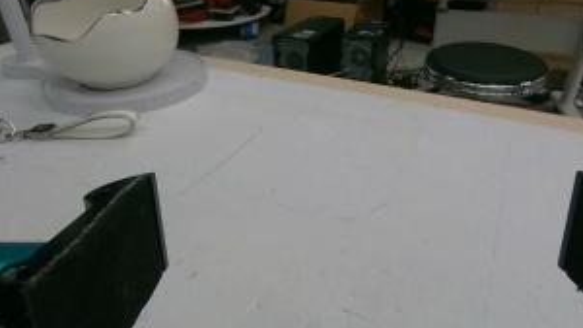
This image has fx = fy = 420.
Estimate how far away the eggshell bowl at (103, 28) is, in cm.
37.0
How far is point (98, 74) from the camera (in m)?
0.393
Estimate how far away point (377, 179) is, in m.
0.310
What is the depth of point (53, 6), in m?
0.429
